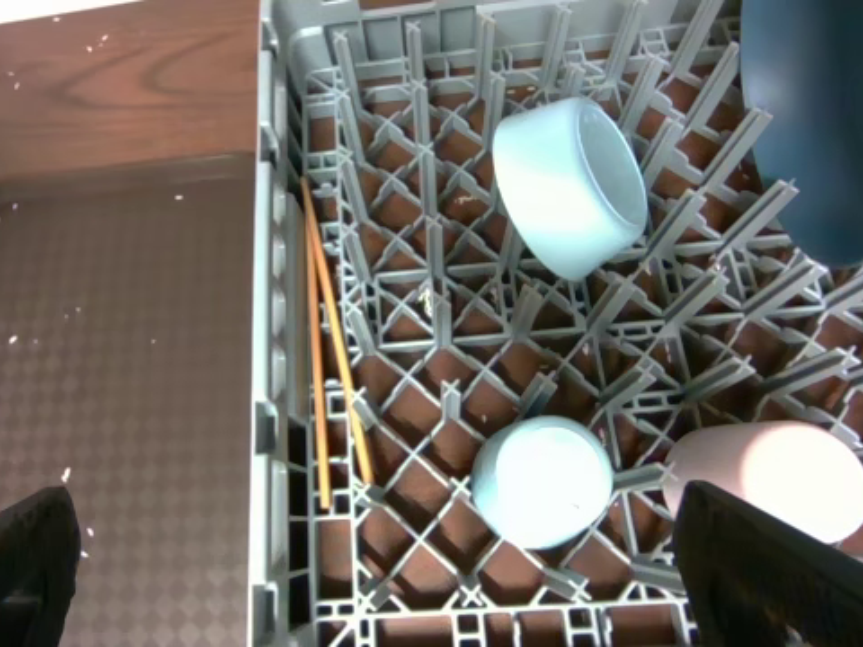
[request] How far are you from the light-blue cup at x=540, y=475? Measure from the fingertips.
[reply] 214 mm
